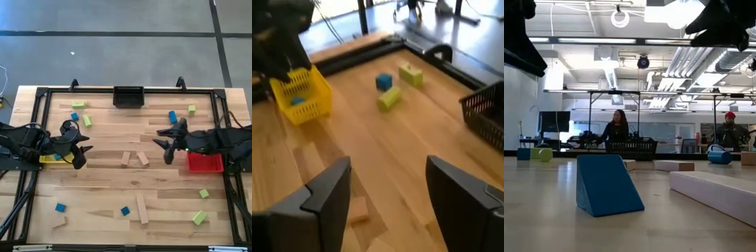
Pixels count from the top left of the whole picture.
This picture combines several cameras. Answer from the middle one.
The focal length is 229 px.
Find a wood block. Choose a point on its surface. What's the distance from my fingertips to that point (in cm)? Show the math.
Where the fingertips would meet: at (392, 165), depth ≈ 10.9 cm
Wood block: at (359, 208), depth ≈ 33.3 cm
Ahead = object depth - fingertip depth = 33.3 - 10.9 = 22.4 cm
Right of the fingertips ≈ -2.7 cm
Down from the fingertips ≈ 10.2 cm
Distance = sqrt(ahead^2 + right^2 + down^2) = sqrt(22.4^2 + (-2.7)^2 + 10.2^2) = 24.8 cm
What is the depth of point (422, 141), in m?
0.425
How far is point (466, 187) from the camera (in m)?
0.072
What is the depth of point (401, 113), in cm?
48.9
